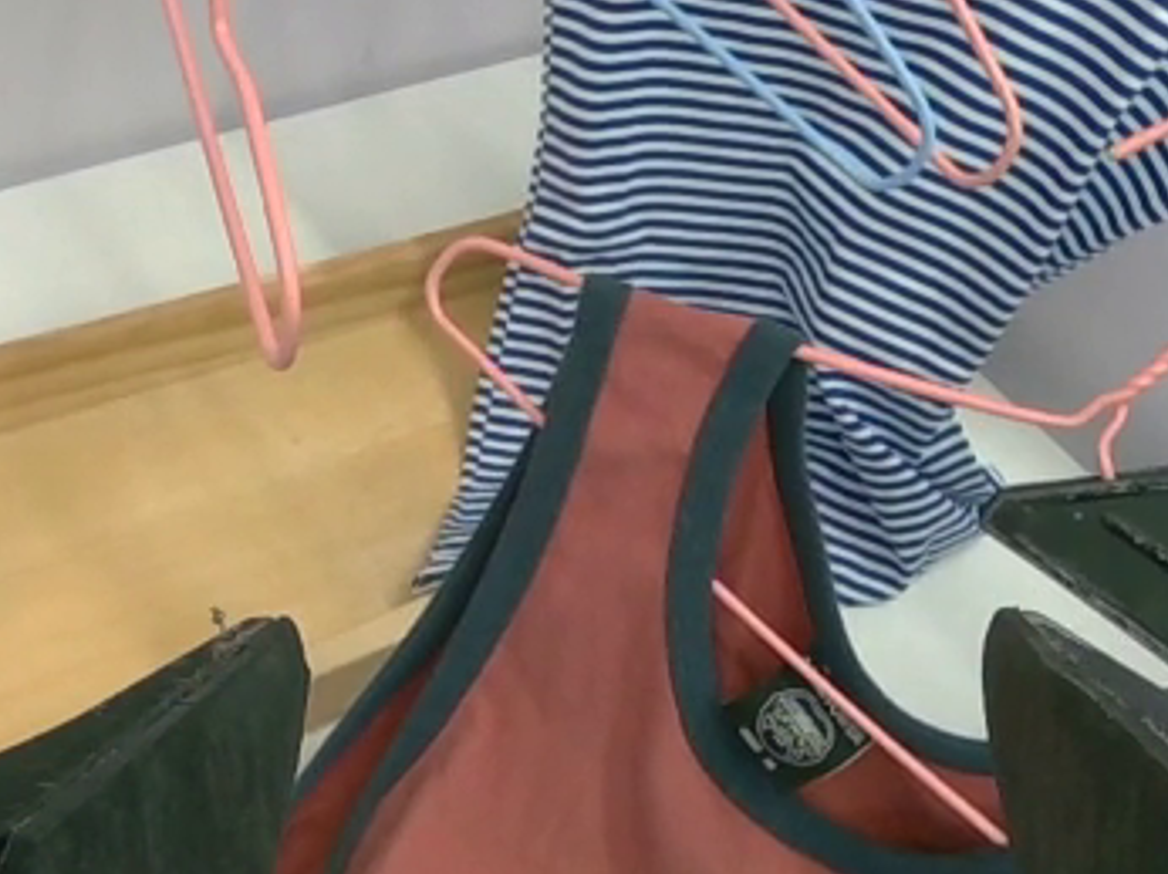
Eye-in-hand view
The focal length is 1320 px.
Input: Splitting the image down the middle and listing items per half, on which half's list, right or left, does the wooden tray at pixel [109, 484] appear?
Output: Left.
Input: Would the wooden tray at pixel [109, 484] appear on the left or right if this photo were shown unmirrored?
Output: Left.
